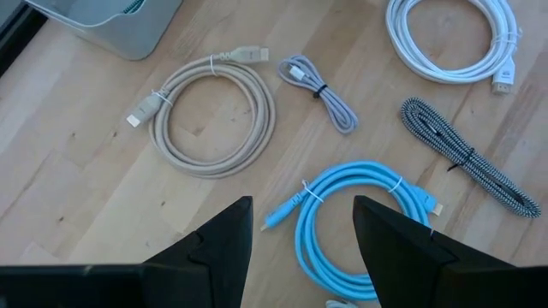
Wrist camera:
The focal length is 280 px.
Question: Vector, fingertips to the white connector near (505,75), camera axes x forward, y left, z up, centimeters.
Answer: (19.8, -24.7, 11.0)

